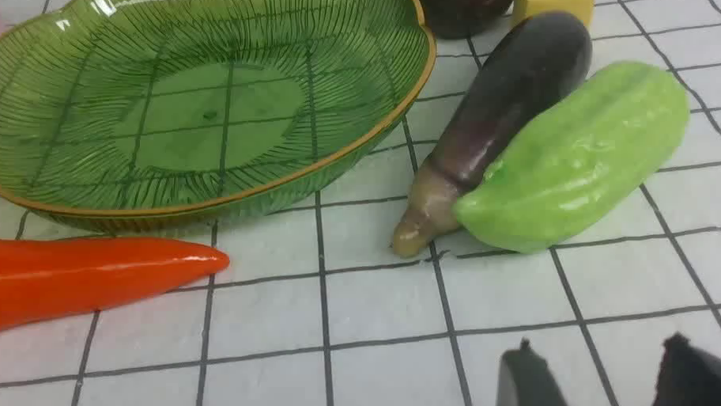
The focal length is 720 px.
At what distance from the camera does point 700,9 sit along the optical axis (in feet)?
1.437

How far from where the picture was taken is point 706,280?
0.932 feet

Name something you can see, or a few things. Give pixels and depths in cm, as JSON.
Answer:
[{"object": "eggplant", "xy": [503, 104], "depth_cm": 32.4}]

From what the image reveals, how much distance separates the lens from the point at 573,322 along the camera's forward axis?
0.898 feet

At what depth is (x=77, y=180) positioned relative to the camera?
36.4 cm

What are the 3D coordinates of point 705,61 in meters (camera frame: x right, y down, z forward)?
(0.182, -0.075, 0.396)

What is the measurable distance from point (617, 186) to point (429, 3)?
185 millimetres

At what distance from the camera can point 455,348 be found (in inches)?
10.59

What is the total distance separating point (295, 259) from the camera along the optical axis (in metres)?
0.310

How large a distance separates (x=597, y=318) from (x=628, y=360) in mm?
20

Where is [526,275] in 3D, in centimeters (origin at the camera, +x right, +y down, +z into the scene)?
(6.7, 2.9, 29.3)

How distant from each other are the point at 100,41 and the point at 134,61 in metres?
0.025

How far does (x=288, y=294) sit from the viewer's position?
29.6 centimetres

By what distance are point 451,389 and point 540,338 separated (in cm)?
4.1

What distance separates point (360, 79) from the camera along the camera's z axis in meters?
0.411

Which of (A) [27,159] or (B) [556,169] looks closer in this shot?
(B) [556,169]

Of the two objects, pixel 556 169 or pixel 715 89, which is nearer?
pixel 556 169

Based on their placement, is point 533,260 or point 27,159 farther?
point 27,159
